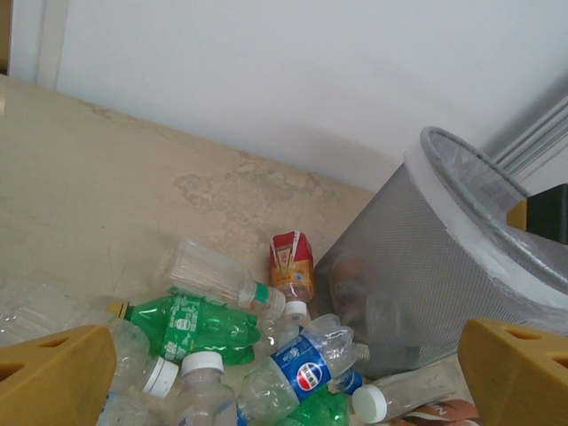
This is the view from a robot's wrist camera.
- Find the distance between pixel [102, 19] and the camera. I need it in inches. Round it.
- 20 inches
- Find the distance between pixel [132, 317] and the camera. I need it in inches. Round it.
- 14 inches
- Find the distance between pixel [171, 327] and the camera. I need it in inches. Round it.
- 14 inches
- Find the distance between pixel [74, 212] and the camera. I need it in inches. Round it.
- 17 inches
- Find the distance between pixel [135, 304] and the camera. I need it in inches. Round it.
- 15 inches
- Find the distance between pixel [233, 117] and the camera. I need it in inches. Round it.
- 27 inches
